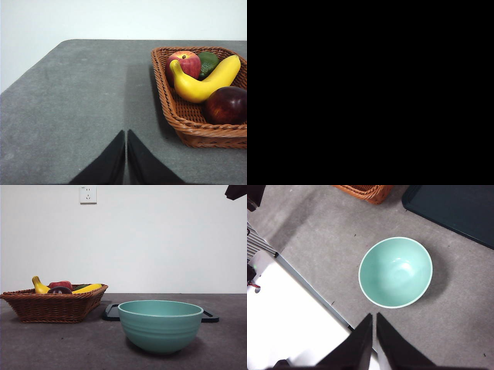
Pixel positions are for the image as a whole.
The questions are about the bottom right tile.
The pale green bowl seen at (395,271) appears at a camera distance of 330 mm.
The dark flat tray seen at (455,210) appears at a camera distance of 325 mm.
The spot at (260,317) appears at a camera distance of 418 mm.
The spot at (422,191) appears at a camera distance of 363 mm.
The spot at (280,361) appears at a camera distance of 355 mm.
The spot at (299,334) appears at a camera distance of 367 mm.
